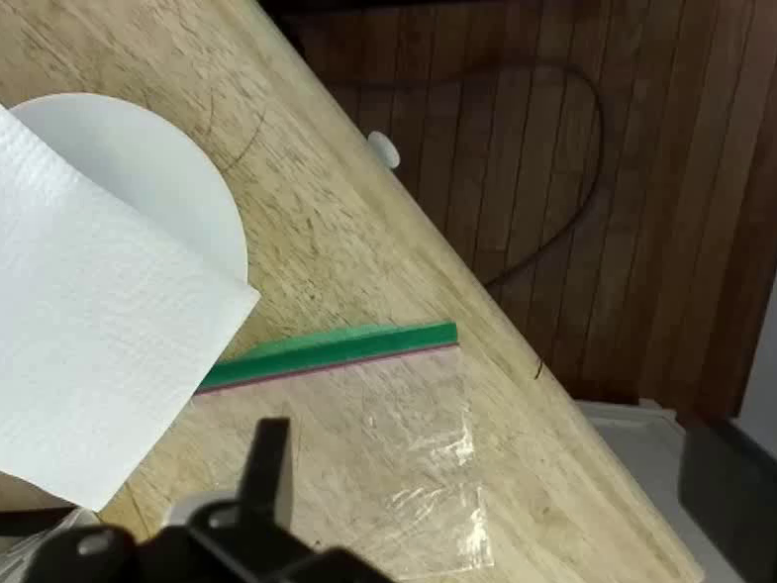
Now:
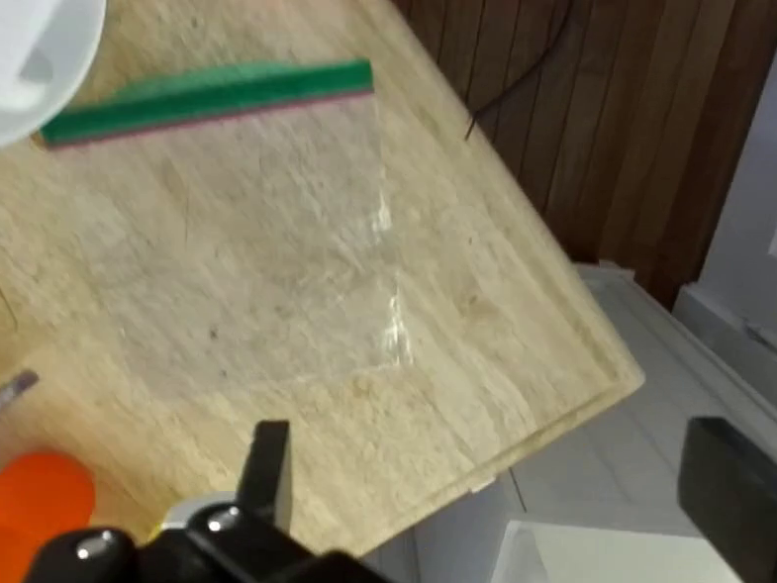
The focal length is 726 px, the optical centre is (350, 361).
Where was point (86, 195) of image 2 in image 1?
[216, 430]
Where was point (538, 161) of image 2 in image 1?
[575, 309]
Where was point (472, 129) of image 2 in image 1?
[541, 369]
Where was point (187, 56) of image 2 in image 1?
[305, 322]
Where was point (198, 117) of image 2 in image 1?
[312, 368]
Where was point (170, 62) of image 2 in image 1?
[291, 328]
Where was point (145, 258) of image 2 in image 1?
hidden
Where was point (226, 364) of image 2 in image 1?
hidden
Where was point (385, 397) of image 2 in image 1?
out of view
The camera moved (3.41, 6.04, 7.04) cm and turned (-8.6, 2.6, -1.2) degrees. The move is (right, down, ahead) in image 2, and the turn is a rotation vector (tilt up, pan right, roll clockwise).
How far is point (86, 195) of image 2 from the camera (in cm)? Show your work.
In image 1: (216, 430)
Lens distortion: small
With the camera's turn undone = (216, 430) rotated by (8.6, -2.6, 1.2) degrees = (182, 318)
Shift in y = 318 - 195 = 123 px
Pixels from centre = 318 - 361 = -43 px
Depth = (focal length * move down - pixels from centre * move ahead) / shift = (726 * 6.04 - (-43) * 7.04) / 123 = (4385.04 - (-302.72)) / 123 = 4687.76 / 123 = 38.1 cm
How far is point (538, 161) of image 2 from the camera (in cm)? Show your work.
In image 1: (575, 309)
Lens distortion: small
With the camera's turn undone = (575, 309) rotated by (8.6, -2.6, 1.2) degrees = (546, 203)
Shift in y = 203 - 161 = 42 px
Pixels from centre = 203 - 361 = -158 px
Depth = (focal length * move down - pixels from centre * move ahead) / shift = (726 * 6.04 - (-158) * 7.04) / 42 = (4385.04 - (-1112.32)) / 42 = 5497.36 / 42 = 130.9 cm
